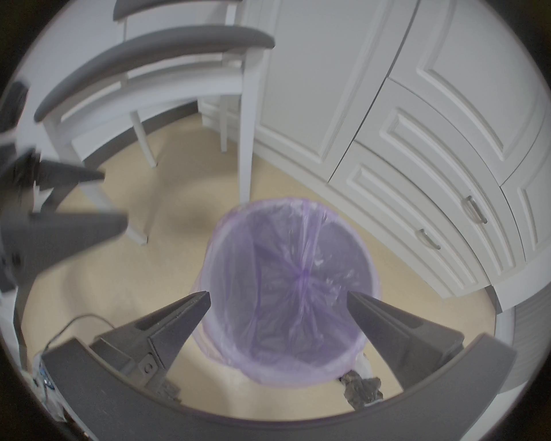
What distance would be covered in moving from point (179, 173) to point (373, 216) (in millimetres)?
759

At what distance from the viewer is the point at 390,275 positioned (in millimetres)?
445

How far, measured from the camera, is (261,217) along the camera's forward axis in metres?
0.211

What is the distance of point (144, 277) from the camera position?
31.9 cm

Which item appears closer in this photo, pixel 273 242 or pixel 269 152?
pixel 273 242

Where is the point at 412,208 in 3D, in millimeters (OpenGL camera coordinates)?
(411, 39, -347)

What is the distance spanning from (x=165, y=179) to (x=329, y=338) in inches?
27.44

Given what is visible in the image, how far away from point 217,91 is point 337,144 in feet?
1.168

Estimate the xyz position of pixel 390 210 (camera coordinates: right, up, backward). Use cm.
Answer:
(37.1, 3.5, -40.6)

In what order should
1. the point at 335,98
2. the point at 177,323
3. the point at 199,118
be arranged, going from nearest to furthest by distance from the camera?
the point at 177,323, the point at 335,98, the point at 199,118

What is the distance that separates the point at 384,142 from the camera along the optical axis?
11.82 inches

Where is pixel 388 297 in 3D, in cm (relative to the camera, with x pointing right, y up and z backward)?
(38.8, -26.1, -40.1)

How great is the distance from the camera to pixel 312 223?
23.4 cm

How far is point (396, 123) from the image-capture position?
249 millimetres

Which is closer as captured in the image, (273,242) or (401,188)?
(273,242)

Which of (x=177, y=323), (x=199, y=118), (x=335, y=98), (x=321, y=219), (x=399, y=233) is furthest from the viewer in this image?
(x=199, y=118)

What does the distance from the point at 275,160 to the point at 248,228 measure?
48.4cm

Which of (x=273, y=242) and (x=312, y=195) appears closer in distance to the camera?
(x=273, y=242)

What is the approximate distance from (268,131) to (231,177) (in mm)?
226

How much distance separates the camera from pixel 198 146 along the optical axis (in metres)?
0.635

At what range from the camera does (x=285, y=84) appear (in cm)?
34.9

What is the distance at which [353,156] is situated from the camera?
1.258 ft

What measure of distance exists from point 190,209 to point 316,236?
0.421 metres
